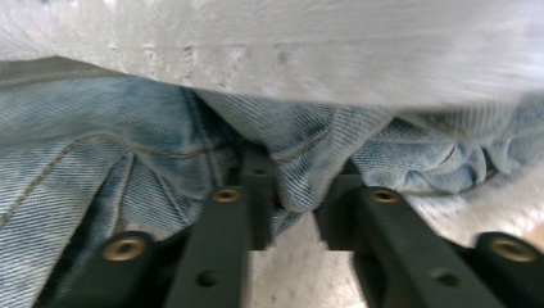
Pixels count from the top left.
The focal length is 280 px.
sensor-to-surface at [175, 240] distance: 66 mm
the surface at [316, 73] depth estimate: 76 mm
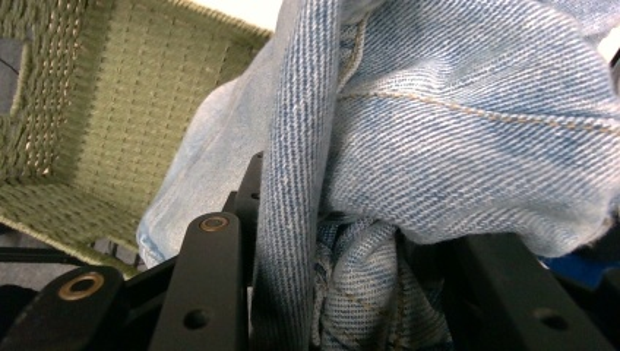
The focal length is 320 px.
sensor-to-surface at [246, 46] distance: 359 mm
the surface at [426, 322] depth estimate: 77 mm
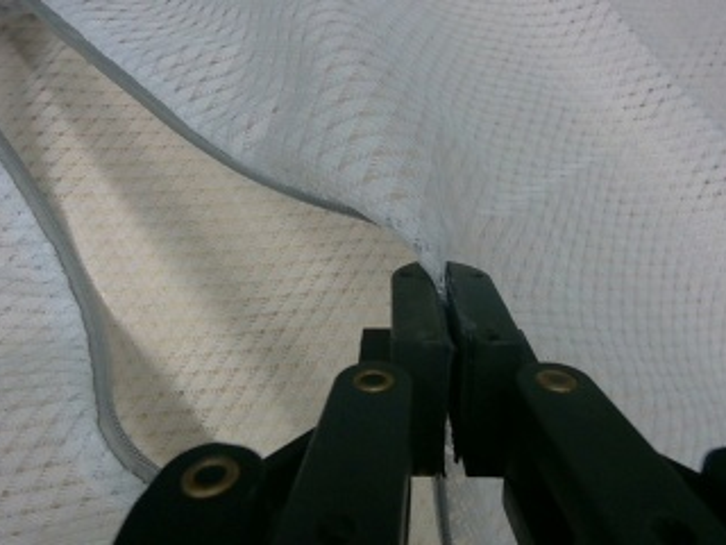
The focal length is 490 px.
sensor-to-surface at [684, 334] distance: 191 mm
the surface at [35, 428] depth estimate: 160 mm
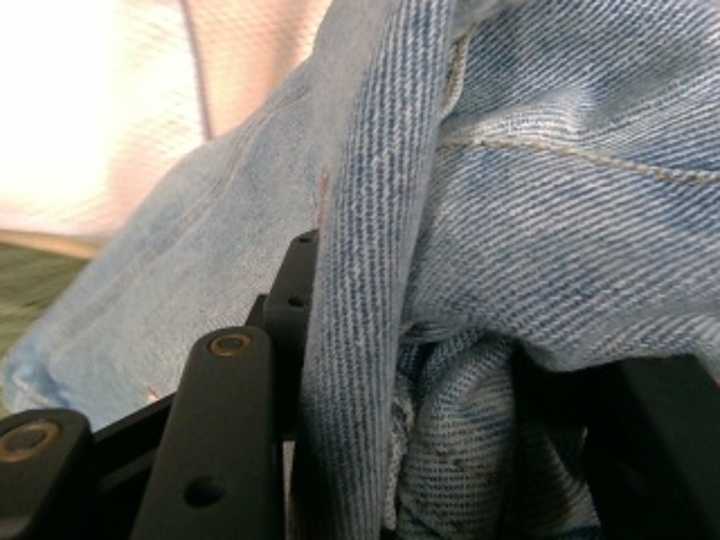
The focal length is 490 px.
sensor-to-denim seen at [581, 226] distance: 62 mm
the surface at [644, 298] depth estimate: 61 mm
